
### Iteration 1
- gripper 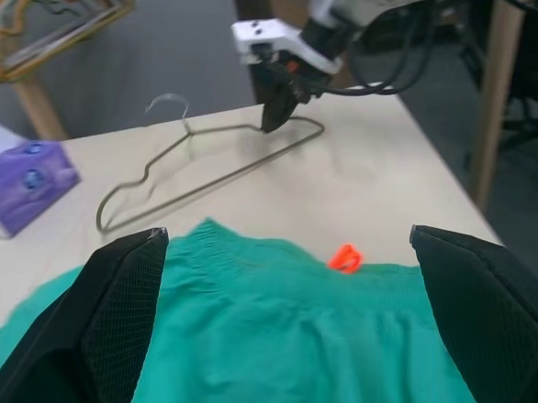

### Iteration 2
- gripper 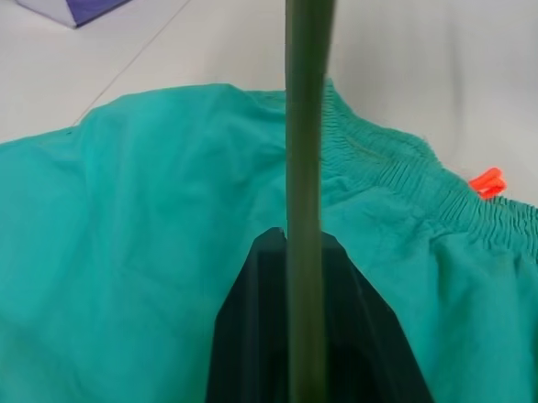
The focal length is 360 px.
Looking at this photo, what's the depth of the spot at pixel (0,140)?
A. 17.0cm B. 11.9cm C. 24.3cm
C
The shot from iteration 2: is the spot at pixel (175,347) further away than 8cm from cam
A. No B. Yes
B
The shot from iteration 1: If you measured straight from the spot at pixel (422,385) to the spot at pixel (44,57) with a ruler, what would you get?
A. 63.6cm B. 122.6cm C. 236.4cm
A
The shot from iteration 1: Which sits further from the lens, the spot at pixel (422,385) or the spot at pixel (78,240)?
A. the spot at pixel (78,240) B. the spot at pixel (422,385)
A
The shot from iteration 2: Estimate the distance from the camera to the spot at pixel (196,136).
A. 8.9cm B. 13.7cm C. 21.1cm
C
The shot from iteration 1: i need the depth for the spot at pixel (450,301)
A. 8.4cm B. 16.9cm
A
